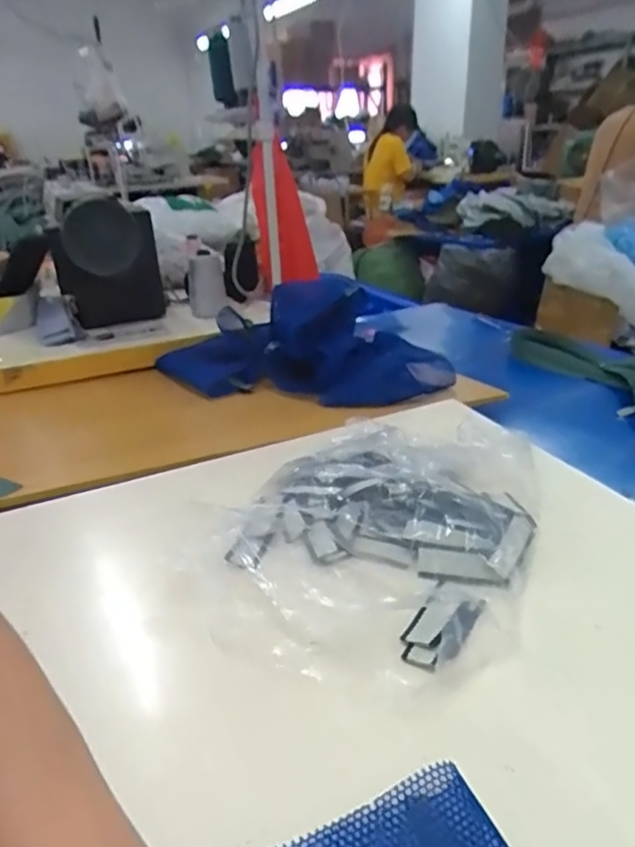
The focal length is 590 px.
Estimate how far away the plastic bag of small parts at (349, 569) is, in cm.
47.6
